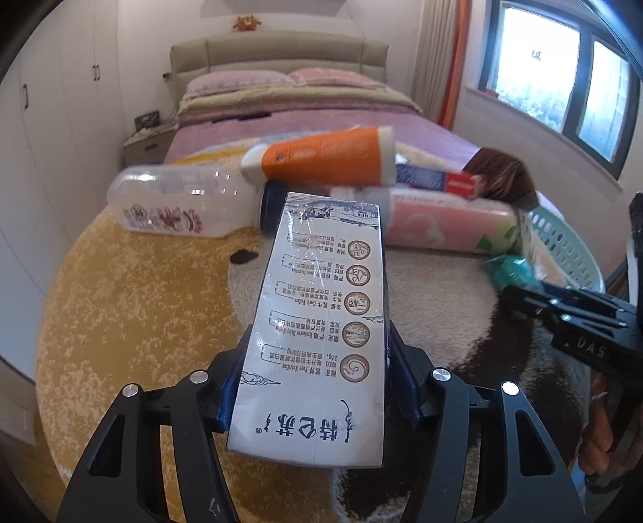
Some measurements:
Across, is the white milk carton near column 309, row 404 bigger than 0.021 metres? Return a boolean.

true

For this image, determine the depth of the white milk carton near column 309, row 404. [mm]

approx. 75 millimetres

